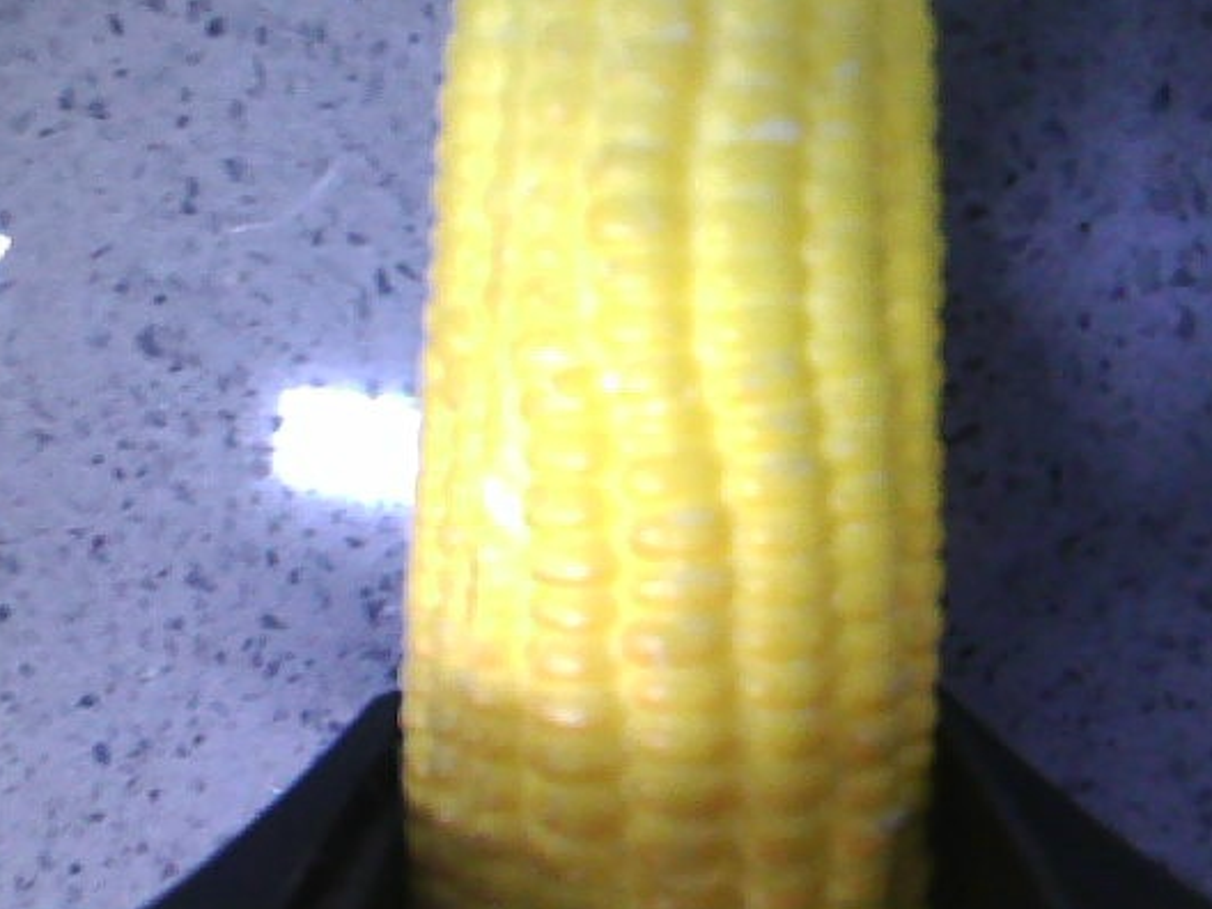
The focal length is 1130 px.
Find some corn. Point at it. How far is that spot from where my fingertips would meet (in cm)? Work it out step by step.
Where the fingertips would meet: pixel (662, 772), depth ≈ 11.7 cm
Corn: pixel (673, 620), depth ≈ 8.0 cm
Forward = object depth - fingertip depth = 8.0 - 11.7 = -3.7 cm
Right of the fingertips ≈ 0.0 cm
Down from the fingertips ≈ -2.1 cm
Distance = sqrt(forward^2 + right^2 + down^2) = sqrt((-3.7)^2 + 0.0^2 + (-2.1)^2) = 4.3 cm
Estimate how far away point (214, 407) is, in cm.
14.3
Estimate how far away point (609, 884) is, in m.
0.082
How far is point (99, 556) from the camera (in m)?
0.150
